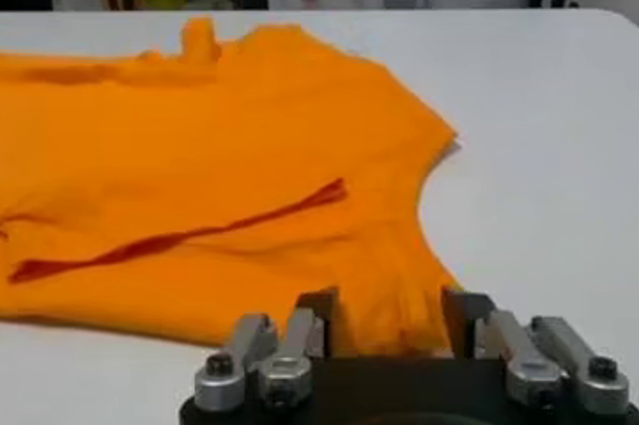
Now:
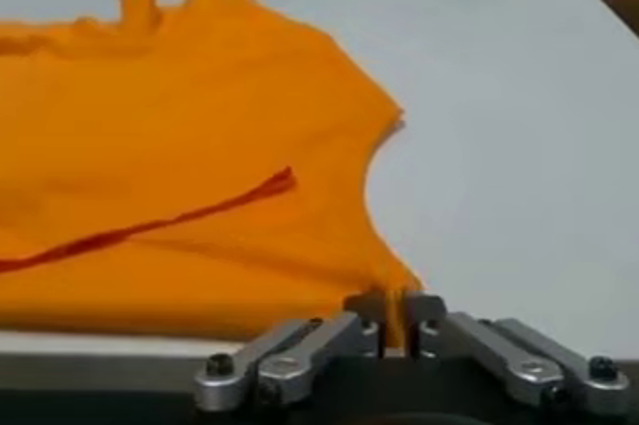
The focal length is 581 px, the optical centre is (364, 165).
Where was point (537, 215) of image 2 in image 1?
out of view
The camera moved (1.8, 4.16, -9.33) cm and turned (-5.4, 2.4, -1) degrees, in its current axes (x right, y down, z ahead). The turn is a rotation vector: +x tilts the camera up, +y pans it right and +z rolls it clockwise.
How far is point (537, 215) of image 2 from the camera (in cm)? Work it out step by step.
Match in image 1: out of view, so can't triangulate
Estimated depth ≈ 29.5 cm
